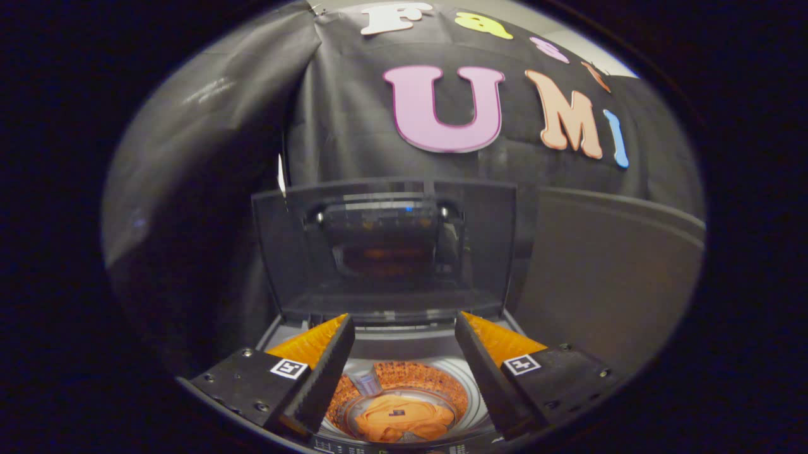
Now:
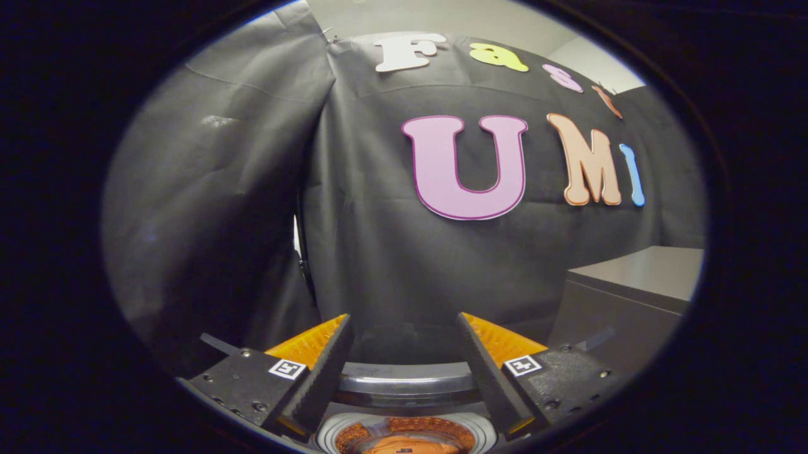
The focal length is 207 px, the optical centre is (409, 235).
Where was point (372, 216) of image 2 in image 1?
[353, 151]
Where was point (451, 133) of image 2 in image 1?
[429, 79]
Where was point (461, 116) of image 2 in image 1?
[440, 66]
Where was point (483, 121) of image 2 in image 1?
[461, 70]
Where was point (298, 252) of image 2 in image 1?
[282, 187]
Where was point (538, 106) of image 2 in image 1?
[517, 64]
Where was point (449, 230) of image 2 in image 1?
[428, 161]
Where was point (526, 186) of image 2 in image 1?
[502, 125]
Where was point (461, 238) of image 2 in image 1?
[439, 168]
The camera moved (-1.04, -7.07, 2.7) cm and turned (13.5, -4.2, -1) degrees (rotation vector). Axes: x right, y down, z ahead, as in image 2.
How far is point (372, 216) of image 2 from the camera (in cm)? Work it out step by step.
Match in image 1: (353, 151)
Lens distortion: too large to triangulate
Depth by eye ~ 46.2 cm
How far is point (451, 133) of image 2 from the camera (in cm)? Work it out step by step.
Match in image 1: (429, 79)
Lens distortion: too large to triangulate
Depth by eye ~ 42.2 cm
